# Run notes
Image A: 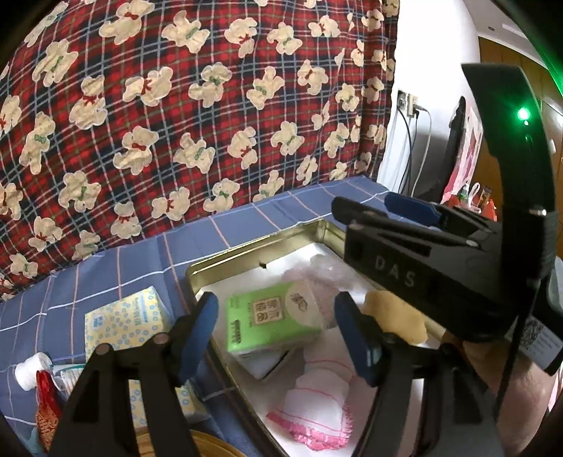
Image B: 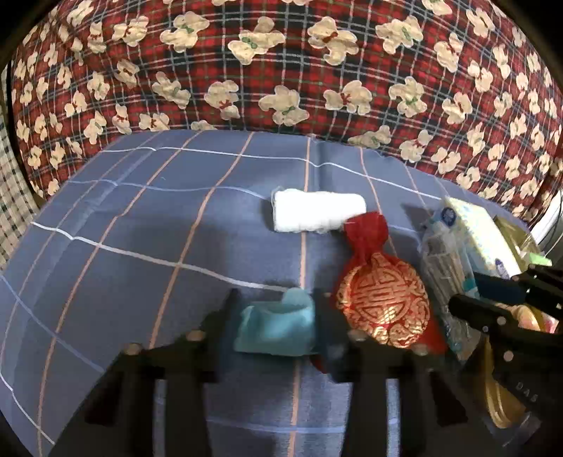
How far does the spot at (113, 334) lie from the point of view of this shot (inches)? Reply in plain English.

It's about 4.1 inches away.

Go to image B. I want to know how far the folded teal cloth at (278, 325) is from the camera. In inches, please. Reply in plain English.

Looks like 4.1 inches.

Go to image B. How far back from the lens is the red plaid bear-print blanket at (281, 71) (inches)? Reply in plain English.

The camera is 9.2 inches from the red plaid bear-print blanket at (281, 71).

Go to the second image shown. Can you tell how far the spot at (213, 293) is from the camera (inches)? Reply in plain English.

The spot at (213, 293) sits about 5.3 inches away.

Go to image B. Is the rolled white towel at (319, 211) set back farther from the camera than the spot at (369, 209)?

No.

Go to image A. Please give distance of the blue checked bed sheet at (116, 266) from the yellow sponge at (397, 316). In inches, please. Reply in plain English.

Straight line: 14.9 inches.

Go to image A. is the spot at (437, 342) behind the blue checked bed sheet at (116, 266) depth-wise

No.

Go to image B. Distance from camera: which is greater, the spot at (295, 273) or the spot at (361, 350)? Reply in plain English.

That's the spot at (295, 273).

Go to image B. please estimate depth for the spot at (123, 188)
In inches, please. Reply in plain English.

8.0 inches.

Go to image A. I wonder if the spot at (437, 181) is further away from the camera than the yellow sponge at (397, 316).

Yes.

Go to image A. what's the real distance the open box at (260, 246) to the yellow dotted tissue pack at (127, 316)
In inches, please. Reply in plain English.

Around 6.8 inches.

